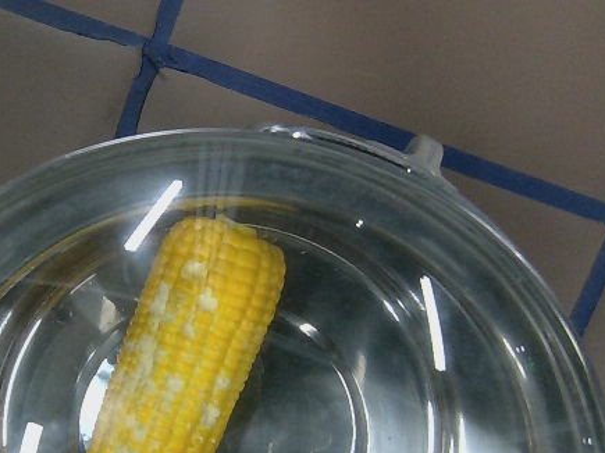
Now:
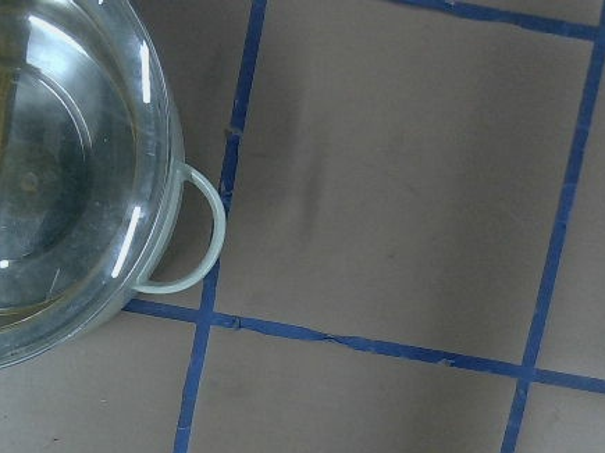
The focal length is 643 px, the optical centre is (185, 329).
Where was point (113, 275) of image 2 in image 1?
out of view
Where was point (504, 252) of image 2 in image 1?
out of view
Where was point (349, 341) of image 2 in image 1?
out of view
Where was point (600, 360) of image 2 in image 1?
out of view
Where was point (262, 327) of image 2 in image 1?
out of view
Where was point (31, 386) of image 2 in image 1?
out of view
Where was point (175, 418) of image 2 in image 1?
out of view
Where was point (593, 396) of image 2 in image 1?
out of view
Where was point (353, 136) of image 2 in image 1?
out of view
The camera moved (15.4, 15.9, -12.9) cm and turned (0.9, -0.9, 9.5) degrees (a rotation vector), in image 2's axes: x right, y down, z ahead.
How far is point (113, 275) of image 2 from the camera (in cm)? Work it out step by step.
In image 1: out of view, so can't triangulate
Depth ≈ 33.8 cm
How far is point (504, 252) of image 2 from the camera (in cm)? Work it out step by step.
In image 1: out of view, so can't triangulate
Depth ≈ 45.6 cm
